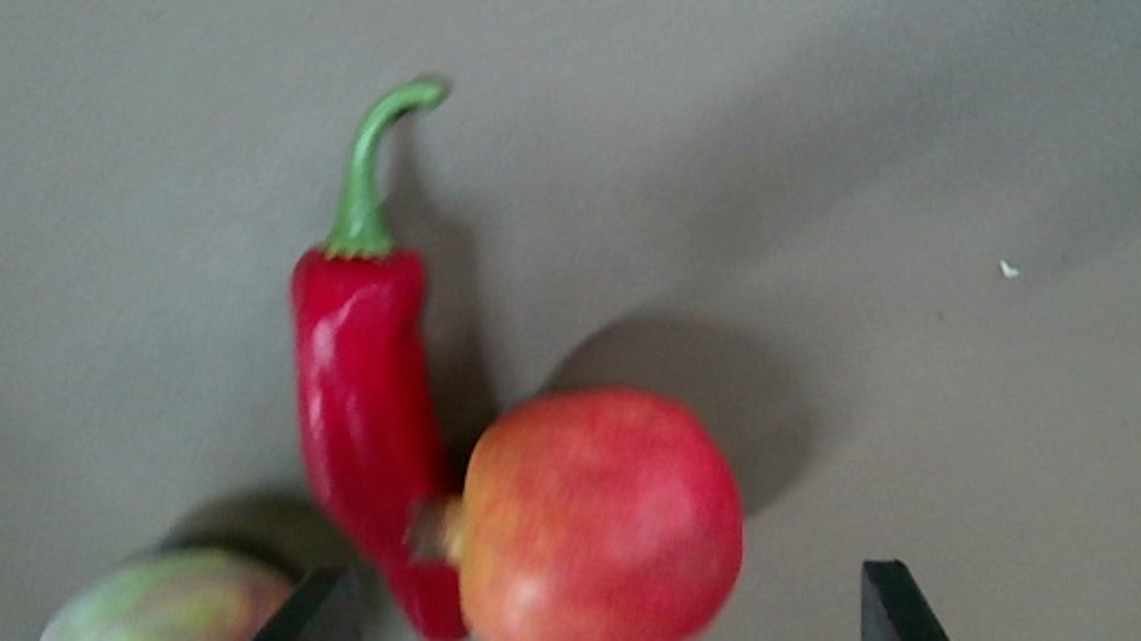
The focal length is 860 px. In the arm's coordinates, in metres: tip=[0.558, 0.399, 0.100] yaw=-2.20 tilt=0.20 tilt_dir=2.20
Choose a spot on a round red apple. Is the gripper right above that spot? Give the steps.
Round red apple: pixel (600, 527)
Where the gripper would land: (636, 439)
Gap right in the image ≈ -0.007 m
Gap up in the image ≈ -0.015 m
Image right, in the arm's axes = (cos(yaw), sin(yaw)) = (cos(-2.20), sin(-2.20)) = (-0.589, -0.808)
Image up, in the arm's axes = (-sin(yaw), cos(yaw)) = (0.808, -0.589)
Move = gap right × image right + gap up × image up = -0.007 × (-0.589, -0.808) + (-0.015) × (0.808, -0.589) = (-0.008, 0.014) m
New position = tip + move = (0.558, 0.399) + (-0.008, 0.014) = (0.550, 0.413) m
Distance to move = √((-0.008)² + 0.014²) = 0.016 m
Lined up (within 0.02 m)? 0.016 < 0.02, so yes
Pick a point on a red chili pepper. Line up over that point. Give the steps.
Red chili pepper: pixel (366, 402)
Where the gripper would land: (636, 439)
Gap right in the image ≈ -0.071 m
Gap up in the image ≈ 0.007 m
Image right, in the arm's axes = (cos(yaw), sin(yaw)) = (cos(-2.20), sin(-2.20)) = (-0.589, -0.808)
Image up, in the arm's axes = (-sin(yaw), cos(yaw)) = (0.808, -0.589)
Move = gap right × image right + gap up × image up = -0.071 × (-0.589, -0.808) + 0.007 × (0.808, -0.589) = (0.047, 0.053) m
New position = tip + move = (0.558, 0.399) + (0.047, 0.053) = (0.605, 0.452) m
Distance to move = √(0.047² + 0.053²) = 0.071 m
Lined up already (within 0.02 m)? 0.071 ≥ 0.02, so no
